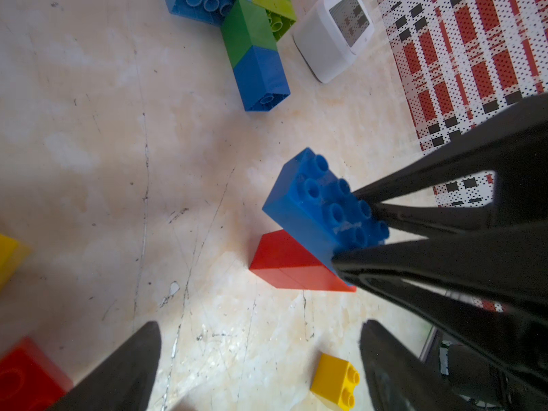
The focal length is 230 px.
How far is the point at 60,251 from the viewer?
110 mm

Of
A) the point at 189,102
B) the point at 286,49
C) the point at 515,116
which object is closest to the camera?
the point at 515,116

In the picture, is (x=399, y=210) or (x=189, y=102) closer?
(x=399, y=210)

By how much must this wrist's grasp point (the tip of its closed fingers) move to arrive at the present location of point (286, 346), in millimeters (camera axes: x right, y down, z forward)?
(16, 62, 101)

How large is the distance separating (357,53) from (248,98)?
0.550 ft

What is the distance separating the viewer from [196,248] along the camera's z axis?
0.518 ft

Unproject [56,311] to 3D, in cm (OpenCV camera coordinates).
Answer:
(-10.6, 4.8, 10.6)

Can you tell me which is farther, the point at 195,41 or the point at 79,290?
the point at 195,41

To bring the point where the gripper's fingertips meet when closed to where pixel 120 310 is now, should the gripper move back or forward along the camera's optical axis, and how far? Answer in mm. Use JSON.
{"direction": "forward", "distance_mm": 27}

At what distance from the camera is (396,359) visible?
0.076 meters

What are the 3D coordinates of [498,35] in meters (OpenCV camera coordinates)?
(0.439, -0.313, 0.479)

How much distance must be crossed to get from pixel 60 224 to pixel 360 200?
0.500 feet

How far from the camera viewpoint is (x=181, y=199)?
157 millimetres

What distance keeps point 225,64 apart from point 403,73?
1.861 ft

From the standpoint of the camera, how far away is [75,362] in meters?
0.107

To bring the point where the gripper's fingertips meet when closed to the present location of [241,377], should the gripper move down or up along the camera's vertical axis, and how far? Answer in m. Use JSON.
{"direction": "down", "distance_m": 0.065}

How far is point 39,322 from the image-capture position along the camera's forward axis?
0.332 ft

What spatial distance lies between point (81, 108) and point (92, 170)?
0.115ft

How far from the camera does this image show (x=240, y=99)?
211 millimetres

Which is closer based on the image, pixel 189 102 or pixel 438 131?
pixel 189 102

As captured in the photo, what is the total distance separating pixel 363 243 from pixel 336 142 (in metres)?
0.228

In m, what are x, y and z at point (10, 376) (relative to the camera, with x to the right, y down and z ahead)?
(-0.098, 0.059, 0.080)

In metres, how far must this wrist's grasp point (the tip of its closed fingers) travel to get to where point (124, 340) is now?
0.083

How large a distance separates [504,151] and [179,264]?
0.165m

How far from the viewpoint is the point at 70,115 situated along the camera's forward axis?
0.401ft

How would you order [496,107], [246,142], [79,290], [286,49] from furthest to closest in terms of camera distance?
[496,107] → [286,49] → [246,142] → [79,290]

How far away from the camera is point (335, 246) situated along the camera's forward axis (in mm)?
105
